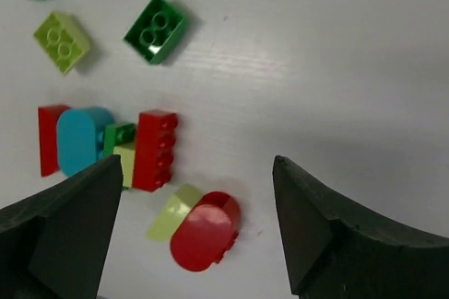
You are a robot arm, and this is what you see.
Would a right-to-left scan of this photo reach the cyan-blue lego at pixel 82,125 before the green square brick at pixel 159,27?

no

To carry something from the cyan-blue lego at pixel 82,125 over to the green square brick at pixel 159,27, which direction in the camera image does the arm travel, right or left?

right

